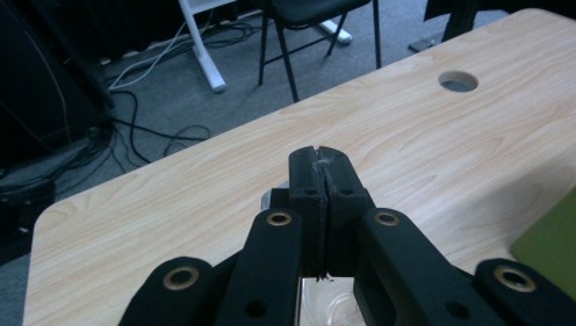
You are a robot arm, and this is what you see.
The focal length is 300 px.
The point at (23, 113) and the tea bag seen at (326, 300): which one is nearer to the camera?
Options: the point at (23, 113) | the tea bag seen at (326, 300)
the tea bag seen at (326, 300)
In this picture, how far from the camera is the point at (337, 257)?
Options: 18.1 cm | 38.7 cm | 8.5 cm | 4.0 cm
8.5 cm
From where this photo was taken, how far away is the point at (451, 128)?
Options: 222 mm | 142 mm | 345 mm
345 mm
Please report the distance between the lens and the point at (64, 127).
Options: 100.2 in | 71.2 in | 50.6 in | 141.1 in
50.6 in
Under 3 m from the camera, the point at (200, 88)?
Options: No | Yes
Yes
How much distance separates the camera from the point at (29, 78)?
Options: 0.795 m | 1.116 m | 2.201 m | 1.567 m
1.116 m
